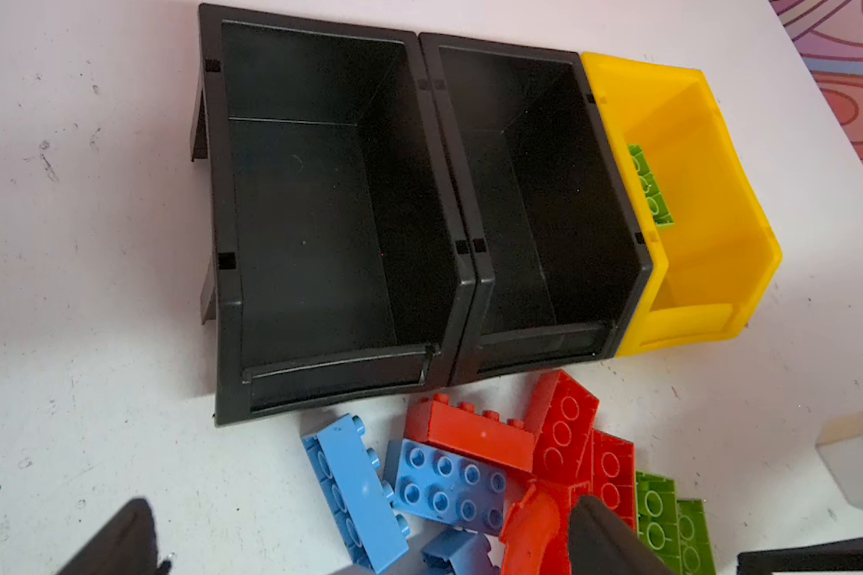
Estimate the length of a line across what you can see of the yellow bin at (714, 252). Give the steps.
Physical size ≈ 18.1 cm
Edges: (671, 67), (703, 341)
Apparent size = sqrt((703 - 671)^2 + (341 - 67)^2) = 276 px
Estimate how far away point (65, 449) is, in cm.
23.7
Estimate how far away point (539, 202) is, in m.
0.367
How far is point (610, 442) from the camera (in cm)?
31.2
